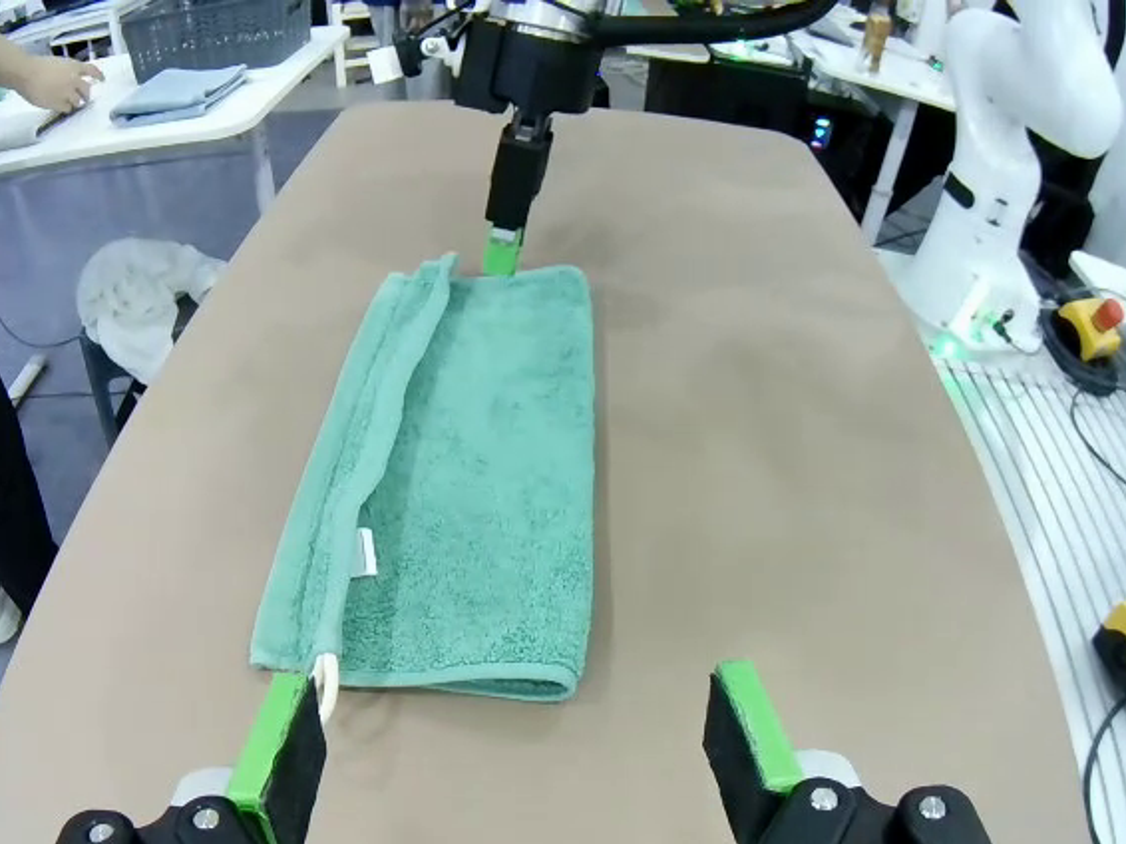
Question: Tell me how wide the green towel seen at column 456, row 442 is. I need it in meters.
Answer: I'd estimate 0.168 m.

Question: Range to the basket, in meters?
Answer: 0.965 m.

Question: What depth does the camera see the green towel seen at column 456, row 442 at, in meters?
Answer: 0.436 m, roughly.

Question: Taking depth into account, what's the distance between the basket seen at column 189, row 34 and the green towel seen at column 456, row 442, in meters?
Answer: They're about 1.045 m apart.

